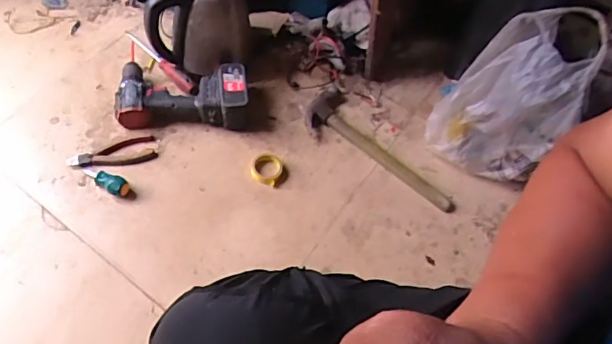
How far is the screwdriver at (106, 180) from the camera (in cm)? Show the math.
Edges: (83, 169), (129, 192)
Physical size parallel to the image plane ≈ 8.8 cm
Size in pixels = √((129 − 83)² + (192 − 169)²) = 51 px
Focal length ≈ 510 px
Depth = focal length × physical size ÷ size in pixels = 510 × 8.8 ÷ 51 = 88.0 cm
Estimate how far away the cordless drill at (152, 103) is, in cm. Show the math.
Edges: (114, 96), (249, 98)
Physical size parallel to the image plane ≈ 25.4 cm
Size in pixels = √((249 − 114)² + (98 − 96)²) = 135 px
Depth = focal length × physical size ÷ size in pixels = 510 × 25.4 ÷ 135 = 96.0 cm
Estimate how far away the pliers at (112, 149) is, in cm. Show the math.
Edges: (67, 163), (155, 148)
Physical size parallel to the image plane ≈ 16.0 cm
Size in pixels = √((155 − 67)² + (163 − 148)²) = 89 px
Depth = focal length × physical size ÷ size in pixels = 510 × 16.0 ÷ 89 = 91.7 cm
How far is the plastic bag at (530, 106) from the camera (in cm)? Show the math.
Edges: (598, 11), (454, 167)
Physical size parallel to the image plane ≈ 36.7 cm
Size in pixels = √((598 − 454)² + (167 − 11)²) = 212 px
Depth = focal length × physical size ÷ size in pixels = 510 × 36.7 ÷ 212 = 88.3 cm
